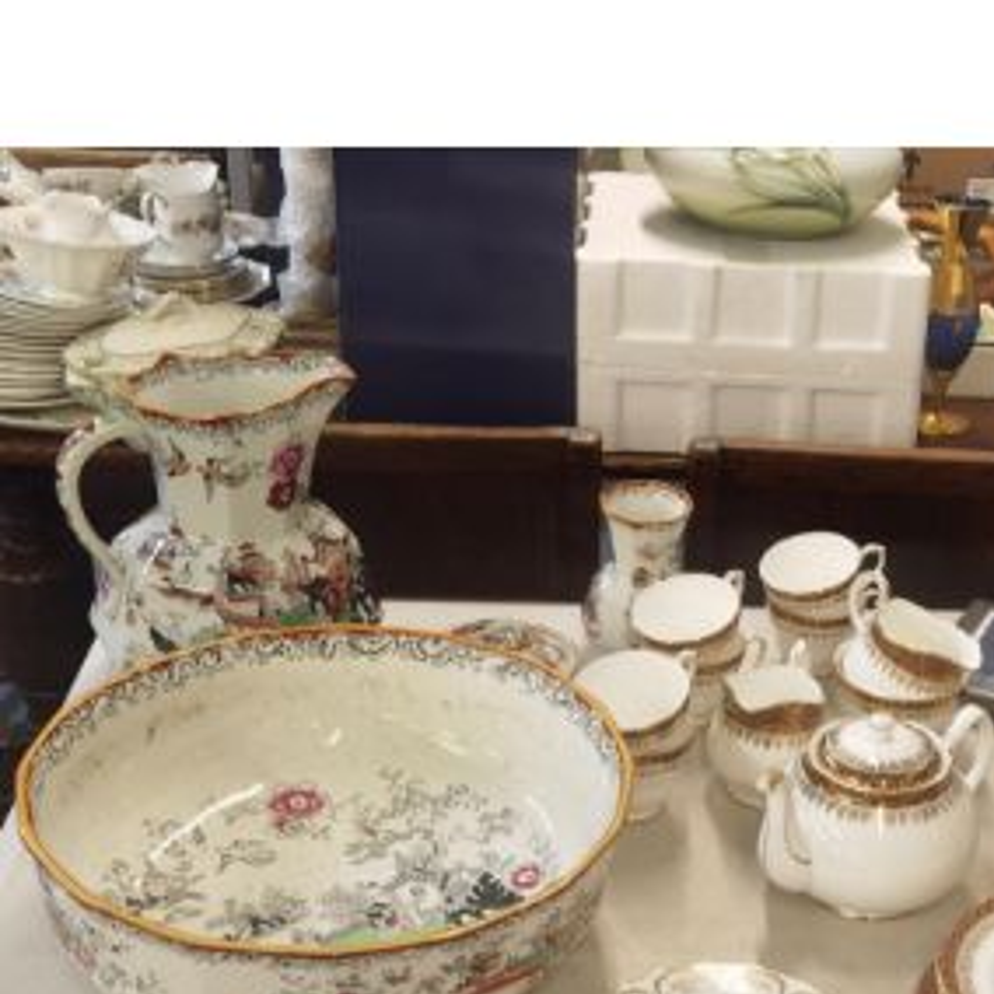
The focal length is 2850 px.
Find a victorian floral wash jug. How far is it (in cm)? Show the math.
Pixel: (222, 505)
Endpoints: (180, 645), (267, 355)
Size in pixels = √((267 − 180)² + (645 − 355)²) = 303 px
Actual size ≈ 21.7 cm
Depth = focal length × actual size / size in pixels = 2850 × 21.7 / 303 = 204.1 cm
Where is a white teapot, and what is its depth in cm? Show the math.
Pixel: (876, 813)
Endpoints: (768, 876), (992, 743)
Size in pixels = √((992 − 768)² + (876 − 743)²) = 261 px
Actual size ≈ 17.6 cm
Depth = focal length × actual size / size in pixels = 2850 × 17.6 / 261 = 192.2 cm
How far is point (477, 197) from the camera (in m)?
2.506
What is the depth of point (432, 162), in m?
2.487
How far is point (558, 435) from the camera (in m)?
2.560
